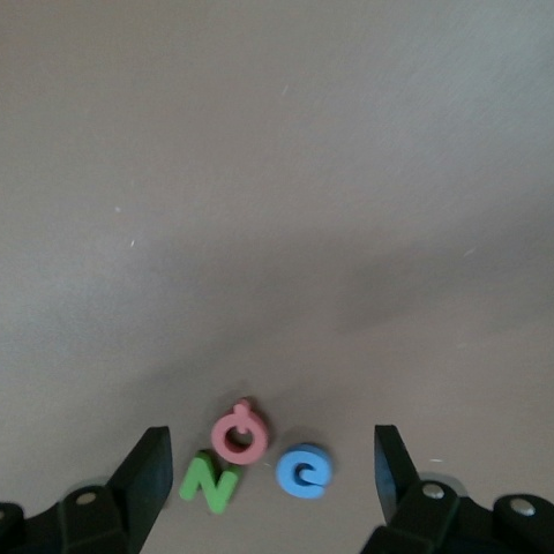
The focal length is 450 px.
the blue letter at pixel (304, 471) → the red letter at pixel (238, 432) length = 0.046 m
true width of the blue letter at pixel (304, 471) = 0.033 m
the red letter at pixel (238, 432) depth (from camera) = 0.270 m
